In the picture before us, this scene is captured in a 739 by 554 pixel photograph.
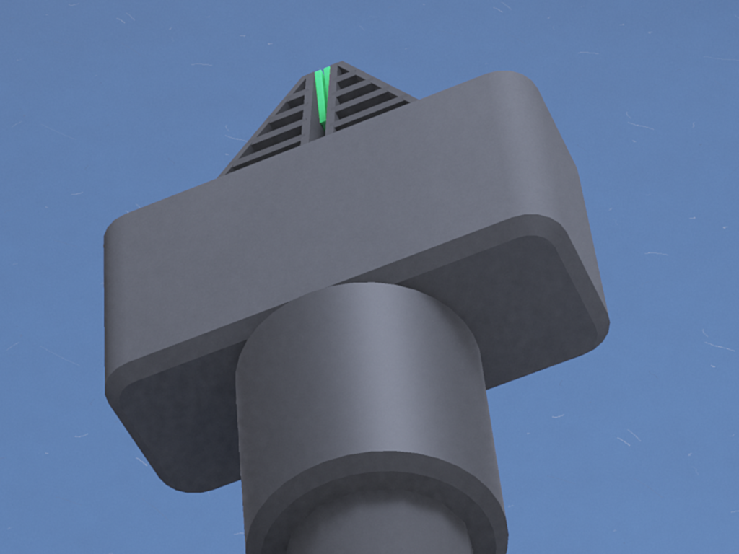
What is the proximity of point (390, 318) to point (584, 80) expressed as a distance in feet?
6.76

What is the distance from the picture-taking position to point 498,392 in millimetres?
2246

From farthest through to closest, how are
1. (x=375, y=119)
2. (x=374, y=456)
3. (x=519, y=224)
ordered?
(x=375, y=119) > (x=519, y=224) > (x=374, y=456)

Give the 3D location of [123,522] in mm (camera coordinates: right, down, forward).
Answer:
(-177, 177, 2096)

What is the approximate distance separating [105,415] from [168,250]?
60.27 inches

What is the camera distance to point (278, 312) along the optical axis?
0.65 metres

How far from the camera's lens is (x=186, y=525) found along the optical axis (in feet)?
6.87

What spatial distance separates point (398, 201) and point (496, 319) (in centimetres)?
3.5

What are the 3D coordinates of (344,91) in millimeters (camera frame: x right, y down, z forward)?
(-6, -47, 736)

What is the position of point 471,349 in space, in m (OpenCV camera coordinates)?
(0.023, 0.016, 0.654)

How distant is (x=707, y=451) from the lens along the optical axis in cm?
218.2

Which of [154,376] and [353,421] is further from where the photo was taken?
[154,376]

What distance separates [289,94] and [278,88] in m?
1.92

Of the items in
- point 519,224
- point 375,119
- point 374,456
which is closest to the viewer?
point 374,456

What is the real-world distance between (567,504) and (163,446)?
57.51 inches

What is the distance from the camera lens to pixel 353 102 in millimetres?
728

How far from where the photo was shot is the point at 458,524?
61.6 centimetres

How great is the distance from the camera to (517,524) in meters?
2.10

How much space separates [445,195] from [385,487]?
0.08m

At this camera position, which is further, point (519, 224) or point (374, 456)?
point (519, 224)

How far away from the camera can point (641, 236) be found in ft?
8.03

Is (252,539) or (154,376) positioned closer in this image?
(252,539)

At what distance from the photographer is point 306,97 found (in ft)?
2.44
